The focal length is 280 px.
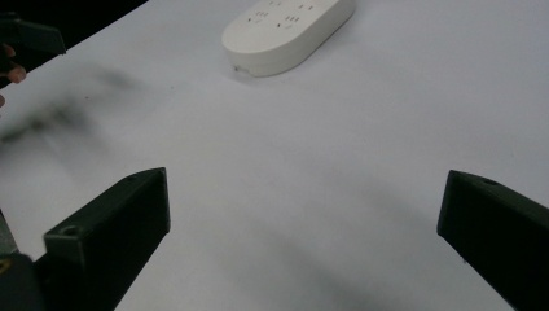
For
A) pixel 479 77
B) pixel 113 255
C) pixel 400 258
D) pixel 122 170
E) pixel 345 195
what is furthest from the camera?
pixel 122 170

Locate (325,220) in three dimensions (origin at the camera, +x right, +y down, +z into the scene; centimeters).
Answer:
(3.3, 4.2, 18.0)

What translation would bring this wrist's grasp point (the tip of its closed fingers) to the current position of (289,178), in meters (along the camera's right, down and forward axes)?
(0.002, 0.010, 0.095)

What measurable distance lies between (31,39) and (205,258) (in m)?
0.28

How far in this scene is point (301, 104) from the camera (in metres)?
0.25

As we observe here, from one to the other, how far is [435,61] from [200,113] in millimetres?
221

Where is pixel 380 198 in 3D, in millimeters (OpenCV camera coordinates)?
(68, 28, 180)

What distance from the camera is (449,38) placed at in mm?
257

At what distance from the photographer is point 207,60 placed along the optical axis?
0.34 m

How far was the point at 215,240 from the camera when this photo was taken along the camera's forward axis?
191mm

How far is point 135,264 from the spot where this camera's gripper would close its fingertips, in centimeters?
6.4

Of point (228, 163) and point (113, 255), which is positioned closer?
point (113, 255)

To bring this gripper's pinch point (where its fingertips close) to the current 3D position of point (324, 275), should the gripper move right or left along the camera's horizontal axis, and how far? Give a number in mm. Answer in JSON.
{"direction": "right", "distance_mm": 20}

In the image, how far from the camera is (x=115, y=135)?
0.967 ft

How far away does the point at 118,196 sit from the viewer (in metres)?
0.07

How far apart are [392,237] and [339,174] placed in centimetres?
5.4

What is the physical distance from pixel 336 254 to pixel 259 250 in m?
0.05

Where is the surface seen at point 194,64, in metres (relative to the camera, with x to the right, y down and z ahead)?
(-0.097, -0.112, 0.345)

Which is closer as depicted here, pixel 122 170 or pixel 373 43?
pixel 122 170

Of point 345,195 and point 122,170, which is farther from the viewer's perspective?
point 122,170

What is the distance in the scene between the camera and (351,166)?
7.86 inches

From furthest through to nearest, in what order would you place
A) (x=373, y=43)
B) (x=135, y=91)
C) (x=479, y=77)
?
(x=135, y=91) → (x=373, y=43) → (x=479, y=77)

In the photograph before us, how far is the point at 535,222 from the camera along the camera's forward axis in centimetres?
6.3

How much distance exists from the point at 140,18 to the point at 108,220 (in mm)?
537

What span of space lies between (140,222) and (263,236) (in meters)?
0.12

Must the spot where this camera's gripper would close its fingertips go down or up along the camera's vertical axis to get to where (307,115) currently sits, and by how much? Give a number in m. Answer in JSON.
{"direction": "up", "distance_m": 0.040}

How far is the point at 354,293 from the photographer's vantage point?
0.494 feet
